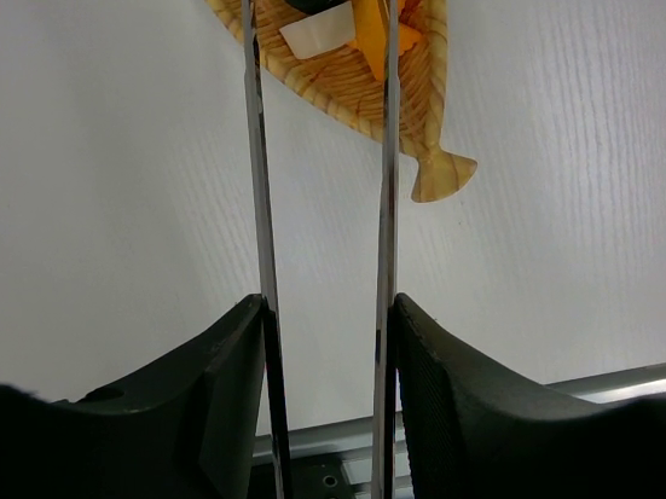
From the fingertips, the distance to the woven boat-shaped tray located at (342, 81) comes to 12.7 cm.
